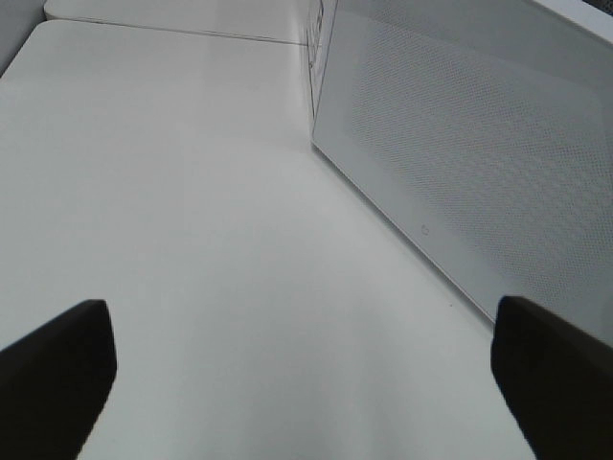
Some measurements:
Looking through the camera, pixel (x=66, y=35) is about 614 mm away.
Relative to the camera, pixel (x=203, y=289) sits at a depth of 379 mm.
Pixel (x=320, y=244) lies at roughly 425 mm from the camera.
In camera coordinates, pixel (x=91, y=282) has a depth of 374 mm.
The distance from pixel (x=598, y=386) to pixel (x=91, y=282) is 365 mm.
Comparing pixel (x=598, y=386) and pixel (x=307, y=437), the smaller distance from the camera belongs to pixel (x=598, y=386).
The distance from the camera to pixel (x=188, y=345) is 346 mm.
